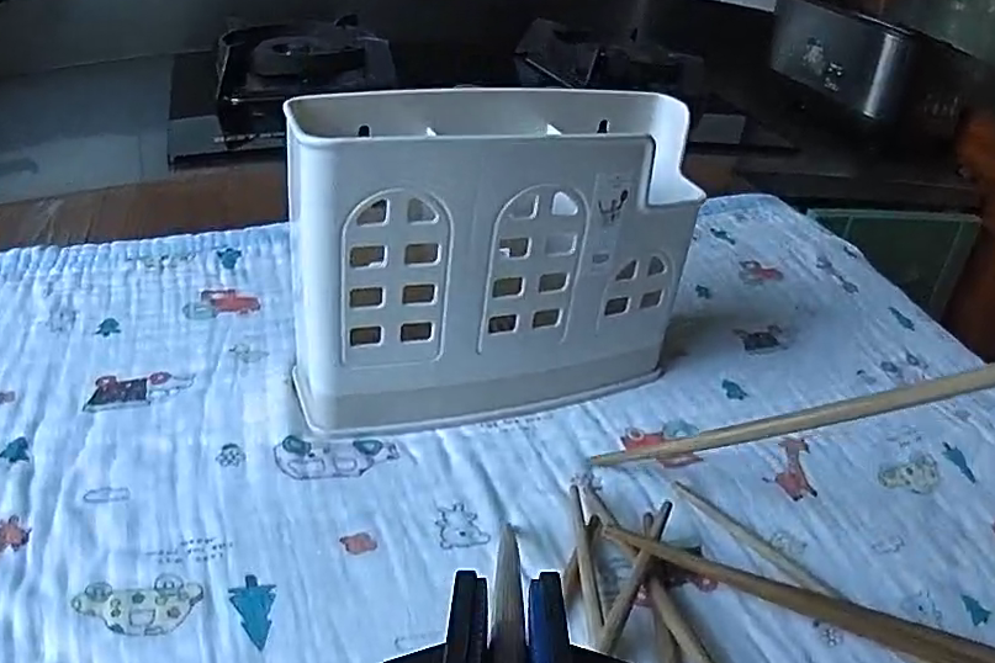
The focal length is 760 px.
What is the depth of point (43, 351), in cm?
36.5
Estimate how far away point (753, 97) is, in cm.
106.2
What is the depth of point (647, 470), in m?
0.353
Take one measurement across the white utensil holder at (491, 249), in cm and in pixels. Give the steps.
True span ≈ 15.6 cm
Edge pixels: (492, 88), (502, 414)
Span in the image = √((502 − 492)² + (414 − 88)²) = 326 px
